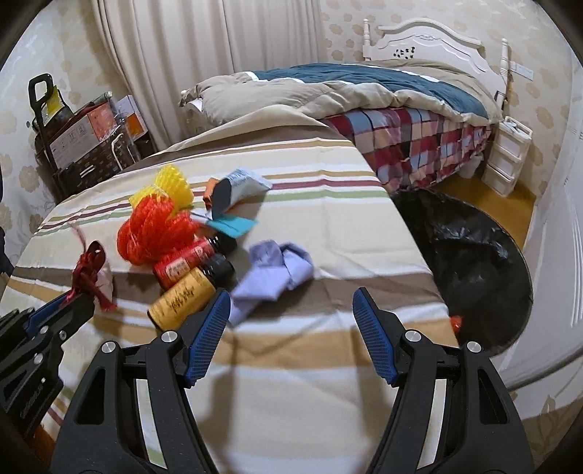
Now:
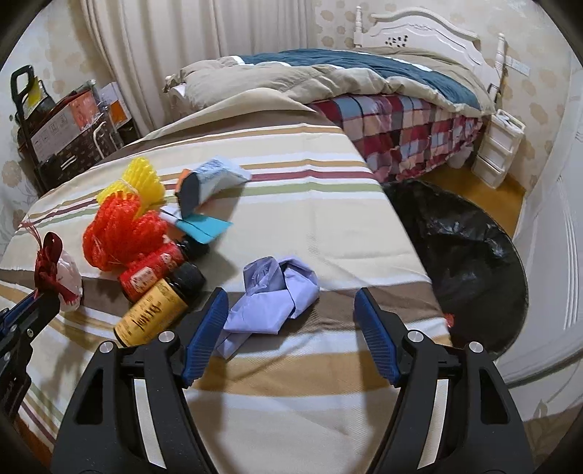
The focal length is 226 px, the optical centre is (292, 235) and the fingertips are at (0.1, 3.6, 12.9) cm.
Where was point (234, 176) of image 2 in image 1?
[257, 184]
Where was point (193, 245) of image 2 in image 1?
[224, 240]
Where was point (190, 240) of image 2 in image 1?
[220, 236]
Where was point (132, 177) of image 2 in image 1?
[164, 182]
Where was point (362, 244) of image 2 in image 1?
[369, 241]
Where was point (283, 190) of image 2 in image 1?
[300, 197]
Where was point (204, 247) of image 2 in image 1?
[234, 241]
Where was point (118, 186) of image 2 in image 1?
[150, 190]
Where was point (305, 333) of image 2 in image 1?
[320, 312]
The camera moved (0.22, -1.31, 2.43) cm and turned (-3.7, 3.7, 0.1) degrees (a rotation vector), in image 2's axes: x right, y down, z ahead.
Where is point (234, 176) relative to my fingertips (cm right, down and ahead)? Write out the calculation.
In image 1: (257, 184)
Lens distortion: small
Without the rotation = (257, 184) rotated by (3.7, -3.7, -0.1) degrees = (241, 168)
Parallax in y = 168 − 176 = -8 px, too small to triangulate
Depth by eye ≈ 18.3 cm
Right of the camera ≈ -5.0 cm
Down from the camera ≈ -5.0 cm
Offset = (right, down, depth) − fingertips = (-5.0, -5.0, 18.3) − (0.1, 3.6, 12.9) = (-5.1, -8.6, 5.4) cm
Is that point where the fingertips would close? no
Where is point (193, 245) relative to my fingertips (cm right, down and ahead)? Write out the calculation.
In image 1: (224, 240)
Lens distortion: too large to triangulate
Depth by eye ≈ 14.2 cm
Right of the camera ≈ -6.7 cm
Down from the camera ≈ 0.7 cm
Offset = (right, down, depth) − fingertips = (-6.7, 0.7, 14.2) − (0.1, 3.6, 12.9) = (-6.8, -2.9, 1.3) cm
Is that point where the fingertips would close? no
